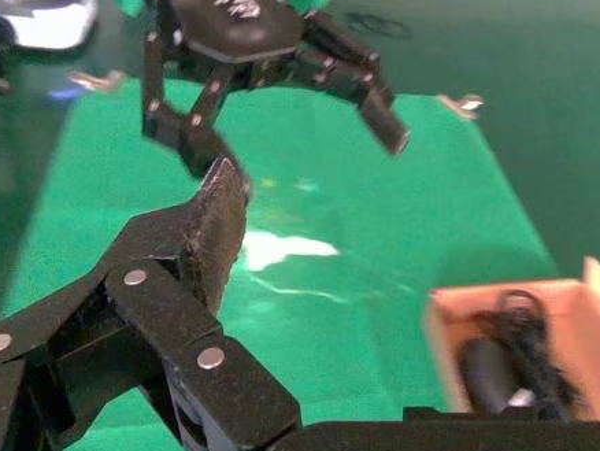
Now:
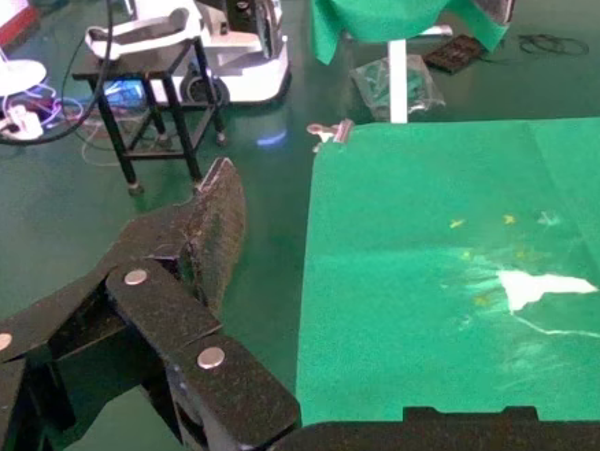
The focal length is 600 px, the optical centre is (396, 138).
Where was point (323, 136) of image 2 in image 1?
[88, 86]
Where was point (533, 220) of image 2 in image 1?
[290, 185]
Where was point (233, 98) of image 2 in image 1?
[21, 41]
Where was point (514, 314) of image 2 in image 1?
[251, 274]
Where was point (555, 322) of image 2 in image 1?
[291, 282]
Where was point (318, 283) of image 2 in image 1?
[44, 237]
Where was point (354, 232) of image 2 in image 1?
[98, 187]
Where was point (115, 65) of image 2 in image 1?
out of view
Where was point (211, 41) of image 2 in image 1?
out of view
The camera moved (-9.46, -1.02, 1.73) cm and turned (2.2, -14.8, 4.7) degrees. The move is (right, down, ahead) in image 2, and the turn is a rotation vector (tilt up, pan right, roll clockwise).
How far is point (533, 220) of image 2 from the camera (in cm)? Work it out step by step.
Same point in image 1: (290, 185)
Lens distortion: small
Without the rotation = (290, 185) rotated by (-2.2, 14.8, -4.7) degrees = (451, 210)
Parallax in x = 451 - 533 = -82 px
Pixels from centre = 451 - 396 = 55 px
Depth = (focal length * move right - pixels from centre * move ahead) / parallax = (600 * (-9.46) - 55 * 1.73) / (-82) = (-5676 - 95.15) / (-82) = -5771.15 / (-82) = 70.4 cm
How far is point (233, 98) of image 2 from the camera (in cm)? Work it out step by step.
Same point in image 1: (21, 41)
Lens distortion: small
Without the rotation = (21, 41) rotated by (-2.2, 14.8, -4.7) degrees = (206, 96)
Parallax in x = 206 - 233 = -27 px
Pixels from centre = 206 - 396 = -190 px
Depth = (focal length * move right - pixels from centre * move ahead) / parallax = (600 * (-9.46) - (-190) * 1.73) / (-27) = (-5676 - (-328.7)) / (-27) = -5347.3 / (-27) = 198.0 cm
